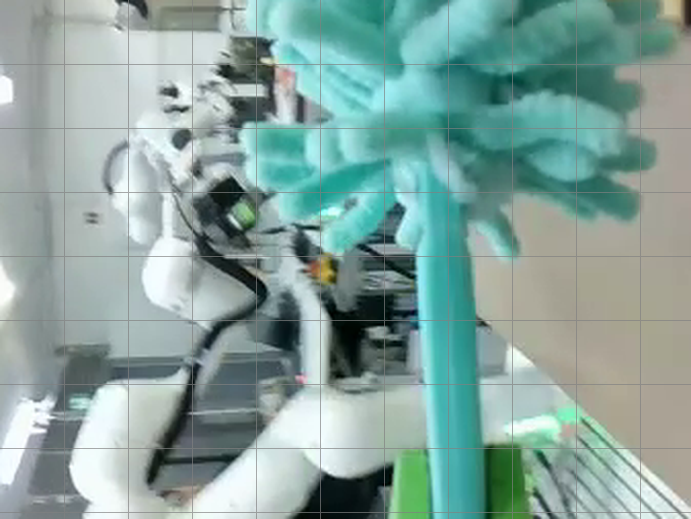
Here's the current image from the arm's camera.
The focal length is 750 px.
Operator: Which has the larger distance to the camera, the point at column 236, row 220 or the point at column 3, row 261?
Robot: It's the point at column 3, row 261.
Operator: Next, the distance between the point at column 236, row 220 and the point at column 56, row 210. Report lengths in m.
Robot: Close to 5.29m.
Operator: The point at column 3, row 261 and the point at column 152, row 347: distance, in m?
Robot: Estimated: 1.89m.
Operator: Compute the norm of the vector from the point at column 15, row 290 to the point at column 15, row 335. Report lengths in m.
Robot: Looks like 0.33m.
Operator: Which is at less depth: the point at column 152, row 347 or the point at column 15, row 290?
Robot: That's the point at column 15, row 290.
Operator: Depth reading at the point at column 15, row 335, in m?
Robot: Estimated at 4.72m.
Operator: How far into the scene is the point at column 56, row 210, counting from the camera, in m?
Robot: I'd say 5.77m.
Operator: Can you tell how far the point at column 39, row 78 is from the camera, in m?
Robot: Depth: 5.46m.
